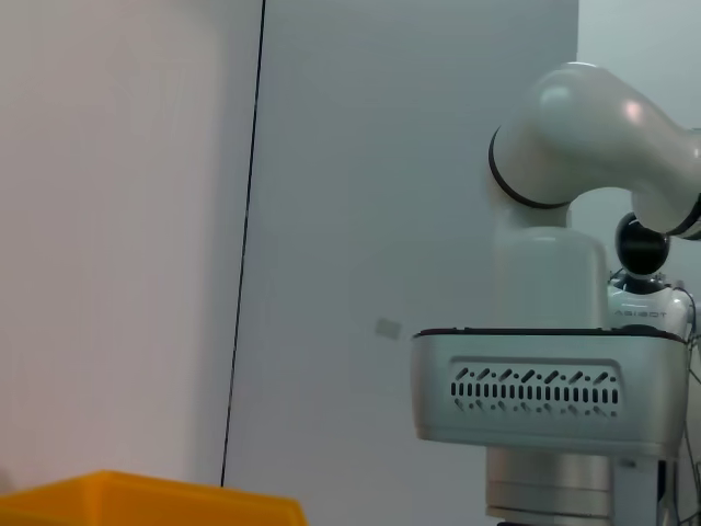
Which has the larger depth value, the surface at (163, 117) or the surface at (257, 329)? Return JSON. Answer: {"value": "surface at (257, 329)"}
If you stretched a string from the surface at (260, 155) straight to the surface at (69, 416), how long would it be? Measure in centimeters. Return JSON. Answer: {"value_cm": 41.7}
Measure how much further back the surface at (260, 155) is relative to the surface at (62, 407). Measure in centimeters. Return JSON. Answer: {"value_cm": 28.1}
Please tell me the depth of the surface at (69, 416) as seen from the camera. Measure in centimeters. Return JSON. Answer: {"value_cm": 60.8}
Distance of the surface at (245, 31) from the lens? Measure in centimeters. Return JSON. Answer: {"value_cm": 86.7}
